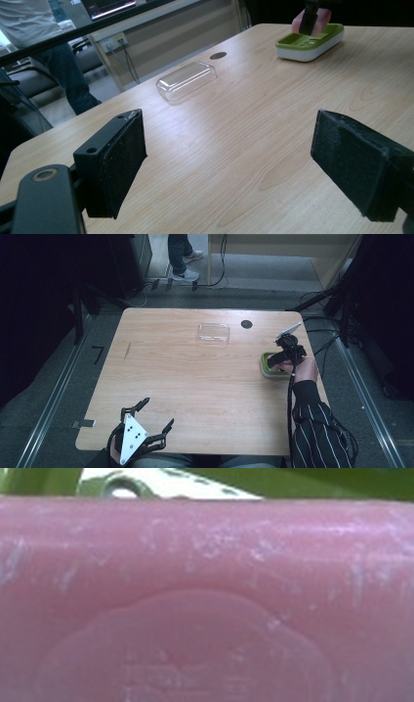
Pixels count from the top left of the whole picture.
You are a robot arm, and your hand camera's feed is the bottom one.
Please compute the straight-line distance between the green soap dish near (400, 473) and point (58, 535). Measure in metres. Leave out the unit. 0.099
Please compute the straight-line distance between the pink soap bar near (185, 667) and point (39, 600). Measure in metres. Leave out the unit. 0.021
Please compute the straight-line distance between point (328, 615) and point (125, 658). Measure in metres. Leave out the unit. 0.027
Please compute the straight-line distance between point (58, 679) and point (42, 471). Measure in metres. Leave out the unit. 0.078
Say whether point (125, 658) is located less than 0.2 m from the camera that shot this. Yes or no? Yes.
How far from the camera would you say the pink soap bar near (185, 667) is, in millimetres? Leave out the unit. 69
